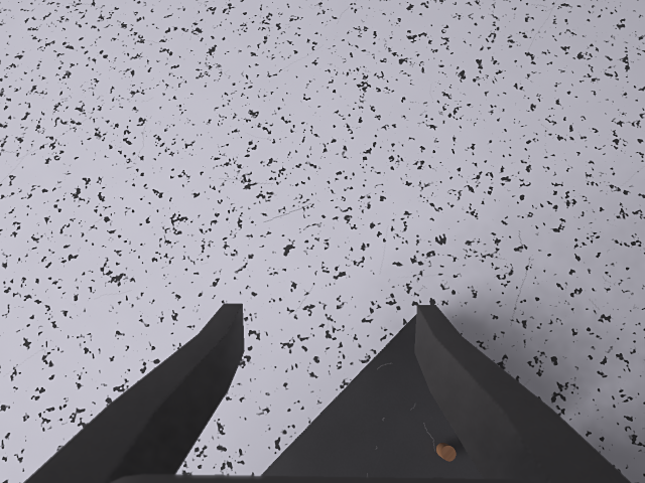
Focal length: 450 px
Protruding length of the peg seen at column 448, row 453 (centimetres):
1 cm
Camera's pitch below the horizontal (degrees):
72 deg
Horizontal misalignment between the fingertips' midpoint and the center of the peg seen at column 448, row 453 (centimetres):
7 cm
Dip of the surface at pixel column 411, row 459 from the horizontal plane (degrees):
0 deg
